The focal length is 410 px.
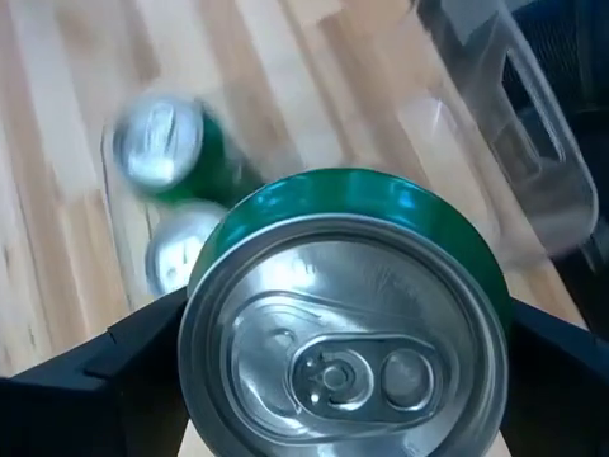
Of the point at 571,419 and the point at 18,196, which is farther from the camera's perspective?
the point at 18,196

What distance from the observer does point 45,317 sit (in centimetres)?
34.9

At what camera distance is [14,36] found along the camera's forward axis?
421 millimetres

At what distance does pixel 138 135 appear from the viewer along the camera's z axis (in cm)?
23.0

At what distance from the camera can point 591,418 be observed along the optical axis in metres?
0.063

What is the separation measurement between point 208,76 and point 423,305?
0.361m

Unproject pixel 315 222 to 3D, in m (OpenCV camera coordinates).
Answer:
(0.002, -0.001, 0.073)

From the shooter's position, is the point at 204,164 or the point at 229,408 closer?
the point at 229,408

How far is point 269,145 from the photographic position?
35.7 cm

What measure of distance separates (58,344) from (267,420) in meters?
0.340

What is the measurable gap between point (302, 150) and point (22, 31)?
0.331 meters

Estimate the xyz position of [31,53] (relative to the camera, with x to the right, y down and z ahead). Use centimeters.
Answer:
(-28.0, -17.8, 41.4)

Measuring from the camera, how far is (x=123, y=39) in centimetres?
40.2

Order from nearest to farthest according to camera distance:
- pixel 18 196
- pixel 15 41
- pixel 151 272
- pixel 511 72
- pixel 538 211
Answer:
pixel 151 272 < pixel 511 72 < pixel 538 211 < pixel 18 196 < pixel 15 41

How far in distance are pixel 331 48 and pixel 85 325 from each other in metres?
0.323

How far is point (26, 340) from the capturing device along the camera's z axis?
1.138ft

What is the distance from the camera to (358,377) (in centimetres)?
7.4
